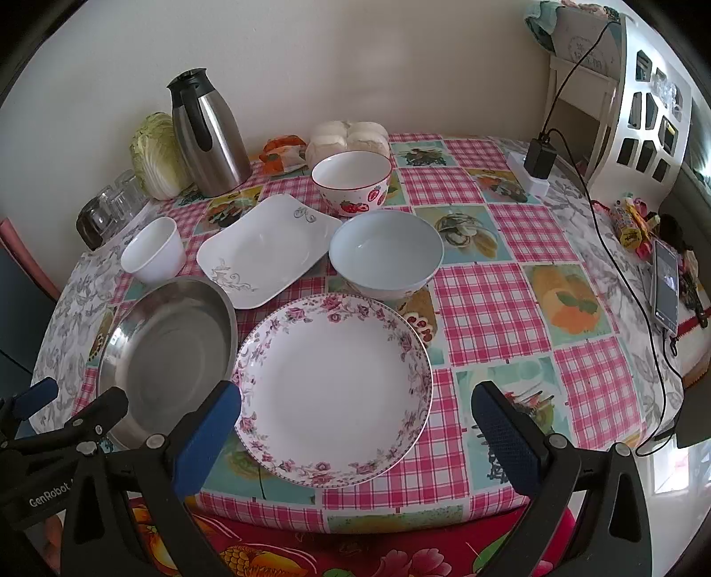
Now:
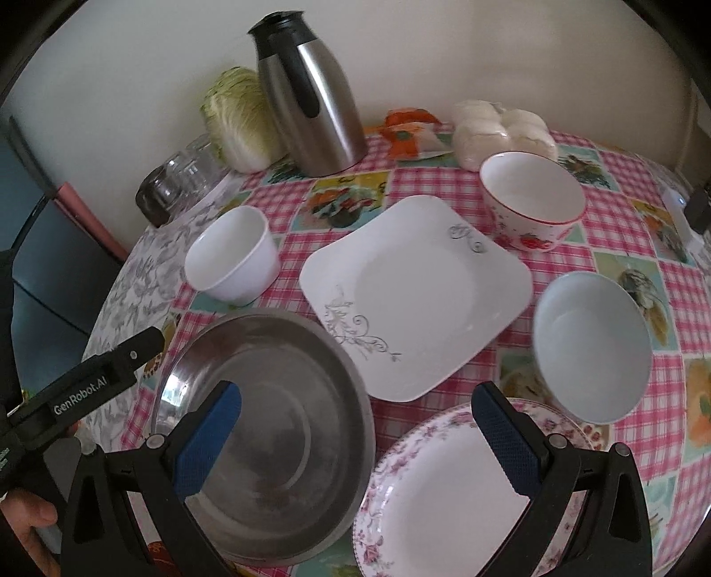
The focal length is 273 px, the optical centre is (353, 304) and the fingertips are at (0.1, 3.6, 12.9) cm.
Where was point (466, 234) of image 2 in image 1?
[304, 212]
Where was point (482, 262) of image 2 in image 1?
[314, 227]
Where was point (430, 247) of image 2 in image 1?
[281, 225]
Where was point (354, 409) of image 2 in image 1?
[228, 323]
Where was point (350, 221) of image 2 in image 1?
[233, 221]
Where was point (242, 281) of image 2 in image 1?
[161, 263]
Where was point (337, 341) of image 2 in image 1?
[218, 285]
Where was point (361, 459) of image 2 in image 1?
[230, 348]
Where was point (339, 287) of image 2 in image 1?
[221, 259]
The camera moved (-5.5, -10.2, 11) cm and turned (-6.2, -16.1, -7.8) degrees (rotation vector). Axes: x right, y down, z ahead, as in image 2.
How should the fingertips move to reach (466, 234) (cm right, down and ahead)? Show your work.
Match in image 1: (304, 212)
Lens distortion: too large to triangulate
Depth ≈ 23.9 cm
Right of the camera ≈ 10.7 cm
Down from the camera ≈ -6.8 cm
From the fingertips = (right, down, depth) - fingertips = (10.7, -6.8, 23.9) - (0.1, 3.6, 12.9) = (10.6, -10.4, 11.0) cm
Between the fingers? no
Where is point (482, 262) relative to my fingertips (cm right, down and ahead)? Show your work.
Match in image 1: (314, 227)
Lens distortion: too large to triangulate
Depth ≈ 22.4 cm
Right of the camera ≈ 11.6 cm
Down from the camera ≈ -3.8 cm
From the fingertips = (right, down, depth) - fingertips = (11.6, -3.8, 22.4) - (0.1, 3.6, 12.9) = (11.5, -7.4, 9.5) cm
Between the fingers? no
